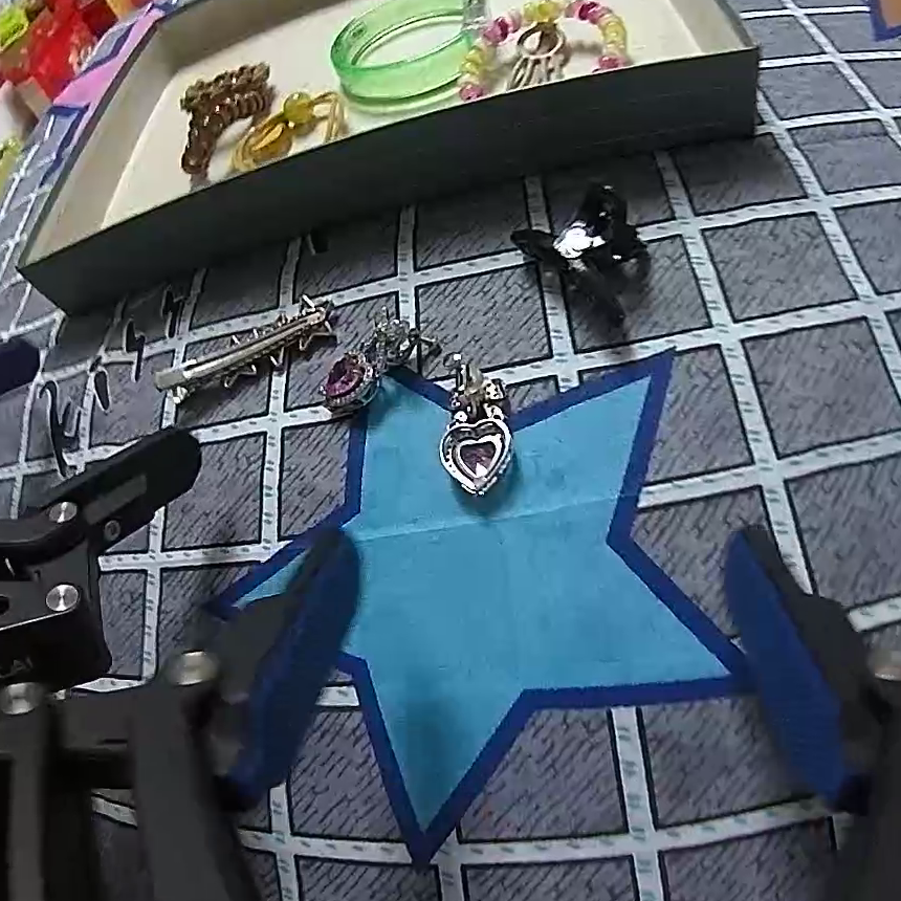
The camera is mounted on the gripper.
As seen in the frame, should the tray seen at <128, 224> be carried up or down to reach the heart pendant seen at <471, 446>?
Down

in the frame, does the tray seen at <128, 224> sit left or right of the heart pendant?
Left

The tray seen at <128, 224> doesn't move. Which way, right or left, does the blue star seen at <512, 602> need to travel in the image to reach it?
Left

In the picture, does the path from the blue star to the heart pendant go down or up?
Up

